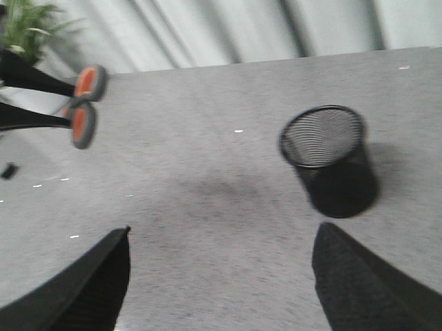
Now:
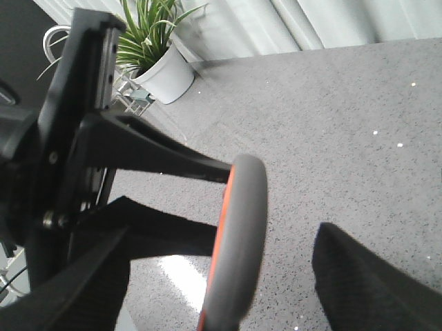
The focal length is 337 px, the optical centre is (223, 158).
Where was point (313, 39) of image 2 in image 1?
[185, 58]
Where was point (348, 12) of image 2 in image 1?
[213, 36]
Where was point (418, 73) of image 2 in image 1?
[267, 85]
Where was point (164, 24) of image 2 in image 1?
[35, 32]
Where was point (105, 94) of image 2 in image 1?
moved
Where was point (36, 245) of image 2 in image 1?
moved
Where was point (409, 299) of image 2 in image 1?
on the gripper
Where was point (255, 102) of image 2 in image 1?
[135, 112]
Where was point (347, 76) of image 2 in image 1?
[216, 88]
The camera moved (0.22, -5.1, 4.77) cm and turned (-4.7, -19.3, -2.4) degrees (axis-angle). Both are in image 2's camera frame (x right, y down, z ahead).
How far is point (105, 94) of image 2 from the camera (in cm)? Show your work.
Match in image 1: it moved, so can't triangulate
Estimated depth ~ 17.1 cm
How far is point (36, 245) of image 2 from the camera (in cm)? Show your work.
Match in image 1: it moved, so can't triangulate
Estimated depth ~ 16.5 cm
